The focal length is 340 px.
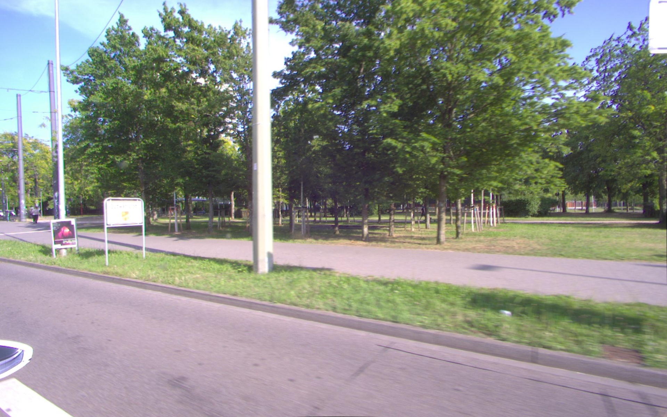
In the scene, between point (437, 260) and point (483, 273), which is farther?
point (437, 260)

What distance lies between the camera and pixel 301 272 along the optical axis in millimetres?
7251

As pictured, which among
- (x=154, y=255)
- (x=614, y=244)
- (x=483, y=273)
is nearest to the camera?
(x=483, y=273)

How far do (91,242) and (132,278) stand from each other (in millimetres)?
8935

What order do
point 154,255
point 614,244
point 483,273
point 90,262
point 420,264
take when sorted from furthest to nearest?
1. point 614,244
2. point 154,255
3. point 90,262
4. point 420,264
5. point 483,273

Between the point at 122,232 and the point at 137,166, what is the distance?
14.1 ft

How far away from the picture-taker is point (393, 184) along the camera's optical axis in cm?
1348

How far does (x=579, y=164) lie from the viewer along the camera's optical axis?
3959cm

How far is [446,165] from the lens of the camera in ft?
36.8

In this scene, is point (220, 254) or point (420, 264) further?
point (220, 254)

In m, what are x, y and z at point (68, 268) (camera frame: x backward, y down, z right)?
(-9.08, 1.38, -7.07)

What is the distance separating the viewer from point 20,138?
41.3 m

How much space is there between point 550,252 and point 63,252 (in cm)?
1479

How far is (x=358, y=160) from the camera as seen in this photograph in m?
11.8

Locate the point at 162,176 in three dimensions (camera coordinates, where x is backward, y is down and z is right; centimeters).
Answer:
(-2290, -251, -1155)

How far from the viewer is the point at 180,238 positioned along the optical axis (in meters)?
15.1

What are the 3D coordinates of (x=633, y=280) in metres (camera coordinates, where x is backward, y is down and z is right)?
(-6.14, 1.14, 5.40)

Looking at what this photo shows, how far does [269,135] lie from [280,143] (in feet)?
28.6

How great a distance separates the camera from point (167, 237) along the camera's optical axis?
16002 millimetres

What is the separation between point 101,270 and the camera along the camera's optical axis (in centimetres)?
833

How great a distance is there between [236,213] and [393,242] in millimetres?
44546

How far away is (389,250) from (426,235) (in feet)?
22.2

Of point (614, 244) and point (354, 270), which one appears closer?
point (354, 270)
